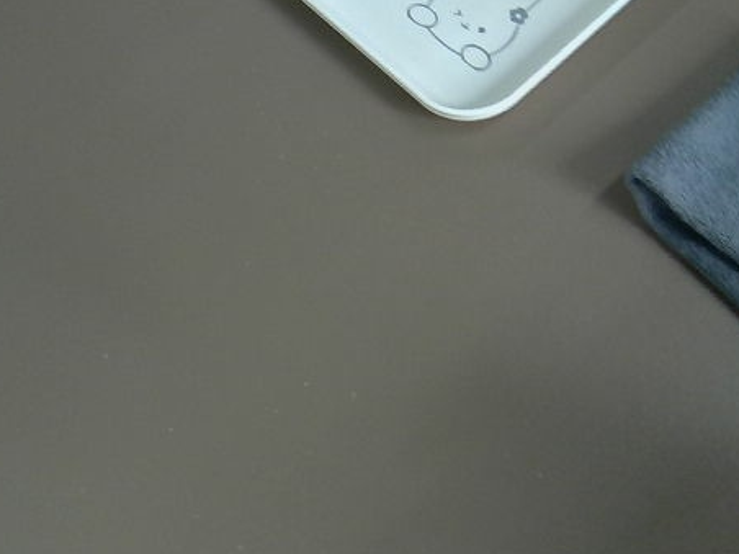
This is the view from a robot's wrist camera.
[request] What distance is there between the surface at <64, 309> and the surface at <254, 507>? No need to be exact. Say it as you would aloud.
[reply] Fifteen centimetres.
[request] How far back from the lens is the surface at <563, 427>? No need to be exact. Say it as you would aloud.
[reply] Thirty-three centimetres.
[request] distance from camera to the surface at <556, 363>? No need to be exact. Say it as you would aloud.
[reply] Thirty-four centimetres.
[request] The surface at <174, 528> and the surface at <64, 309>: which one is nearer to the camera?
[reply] The surface at <174, 528>.
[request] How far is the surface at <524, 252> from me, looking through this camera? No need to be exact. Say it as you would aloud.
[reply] Thirty-six centimetres.
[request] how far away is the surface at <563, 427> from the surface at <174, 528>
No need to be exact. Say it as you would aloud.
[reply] Eighteen centimetres.
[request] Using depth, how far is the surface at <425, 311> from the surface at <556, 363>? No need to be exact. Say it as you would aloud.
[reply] Six centimetres.
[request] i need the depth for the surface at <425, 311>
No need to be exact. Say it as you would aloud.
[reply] Thirty-six centimetres.
